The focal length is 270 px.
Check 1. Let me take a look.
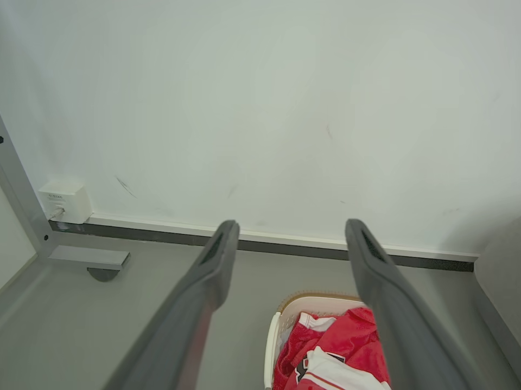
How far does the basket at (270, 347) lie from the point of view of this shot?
0.375m
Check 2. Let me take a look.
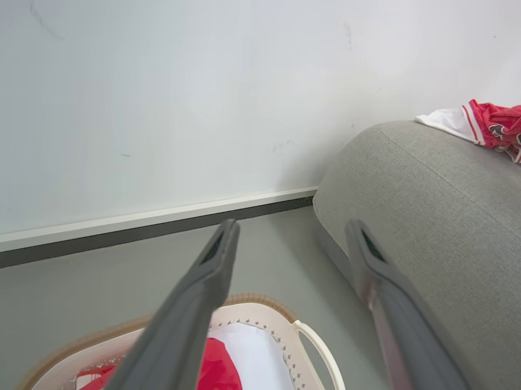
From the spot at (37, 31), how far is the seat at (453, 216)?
0.550m
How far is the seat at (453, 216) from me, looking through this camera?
0.348m
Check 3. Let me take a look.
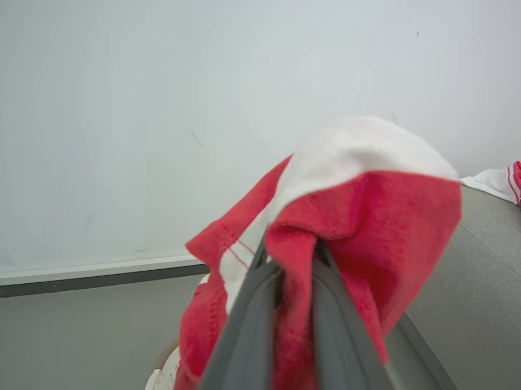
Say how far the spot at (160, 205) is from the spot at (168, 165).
0.095m
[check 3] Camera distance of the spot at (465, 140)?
0.672m
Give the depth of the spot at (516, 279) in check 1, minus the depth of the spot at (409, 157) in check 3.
0.394m
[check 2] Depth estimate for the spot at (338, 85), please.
0.532m
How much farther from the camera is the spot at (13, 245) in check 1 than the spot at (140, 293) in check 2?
0.079m
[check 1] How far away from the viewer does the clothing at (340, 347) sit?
0.424m
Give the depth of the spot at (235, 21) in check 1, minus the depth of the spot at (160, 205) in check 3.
-0.084m
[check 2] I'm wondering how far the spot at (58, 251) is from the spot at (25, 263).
0.050m
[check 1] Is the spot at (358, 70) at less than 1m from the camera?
Yes
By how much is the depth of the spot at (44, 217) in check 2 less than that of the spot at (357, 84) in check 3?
0.085m
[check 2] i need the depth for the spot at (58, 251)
0.478m
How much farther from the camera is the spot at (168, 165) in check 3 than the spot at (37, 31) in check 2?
0.231m
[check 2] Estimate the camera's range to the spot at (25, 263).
0.462m
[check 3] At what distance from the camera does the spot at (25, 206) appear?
0.504m
